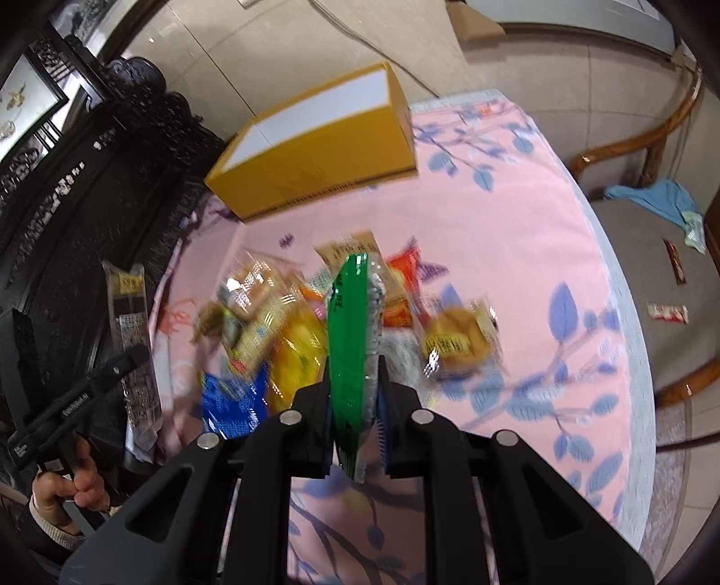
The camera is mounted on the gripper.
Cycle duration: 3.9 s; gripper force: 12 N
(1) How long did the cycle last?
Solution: 3.9 s
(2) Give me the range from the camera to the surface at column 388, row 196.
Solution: 14.2 in
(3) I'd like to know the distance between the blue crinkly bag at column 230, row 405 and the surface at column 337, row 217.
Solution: 11.0 in
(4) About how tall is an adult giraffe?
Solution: An adult giraffe is usually about 4.5 to 5.5 meters tall.
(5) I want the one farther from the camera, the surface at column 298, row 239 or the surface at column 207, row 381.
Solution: the surface at column 298, row 239
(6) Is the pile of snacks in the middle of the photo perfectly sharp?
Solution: No, the snacks look somewhat blurred, as if the camera was moving.
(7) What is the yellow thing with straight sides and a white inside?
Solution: It is an open rectangular box.
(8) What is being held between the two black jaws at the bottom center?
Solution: A shiny green package
